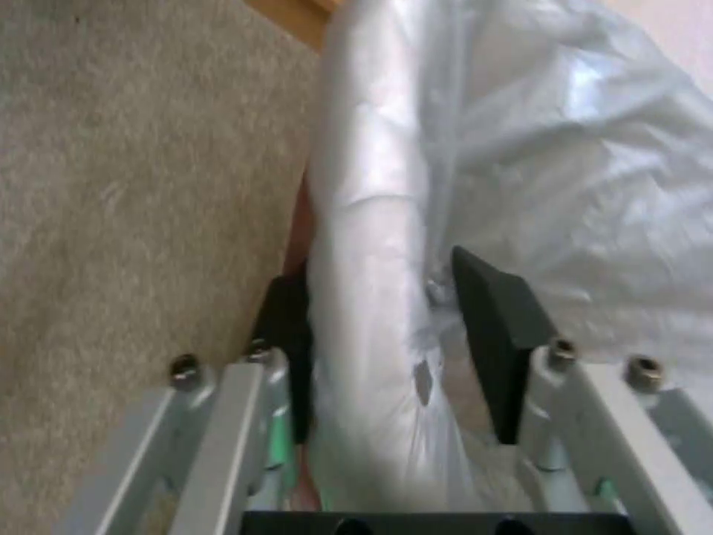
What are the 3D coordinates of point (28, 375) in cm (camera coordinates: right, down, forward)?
(-24.0, 5.9, 26.2)

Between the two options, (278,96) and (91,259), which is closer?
(91,259)

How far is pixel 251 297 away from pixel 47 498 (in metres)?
0.18

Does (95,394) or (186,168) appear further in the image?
(186,168)

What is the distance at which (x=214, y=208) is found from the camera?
1.111 ft

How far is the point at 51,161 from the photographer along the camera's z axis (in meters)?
0.30

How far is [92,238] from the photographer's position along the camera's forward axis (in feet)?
0.98

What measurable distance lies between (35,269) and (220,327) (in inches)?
5.57

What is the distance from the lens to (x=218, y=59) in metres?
0.38

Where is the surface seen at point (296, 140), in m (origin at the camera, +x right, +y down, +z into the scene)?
(-0.064, -0.102, 0.387)

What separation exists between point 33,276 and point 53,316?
0.092 ft

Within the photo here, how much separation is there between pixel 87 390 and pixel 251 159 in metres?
0.20

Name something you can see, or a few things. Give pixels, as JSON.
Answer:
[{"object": "garbage bag", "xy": [520, 149]}]

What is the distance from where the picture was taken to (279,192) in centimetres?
36.7

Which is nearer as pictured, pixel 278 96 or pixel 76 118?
pixel 76 118

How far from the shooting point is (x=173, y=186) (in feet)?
1.08

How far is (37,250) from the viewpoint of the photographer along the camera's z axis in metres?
0.28

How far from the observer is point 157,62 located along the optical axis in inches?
13.88
